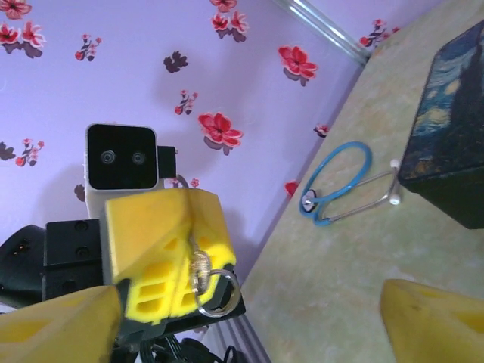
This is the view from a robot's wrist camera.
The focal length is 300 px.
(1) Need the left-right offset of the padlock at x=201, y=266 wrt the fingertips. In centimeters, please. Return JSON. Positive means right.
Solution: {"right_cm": -1.6}
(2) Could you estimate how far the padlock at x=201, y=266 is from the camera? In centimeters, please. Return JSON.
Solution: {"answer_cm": 10.0}
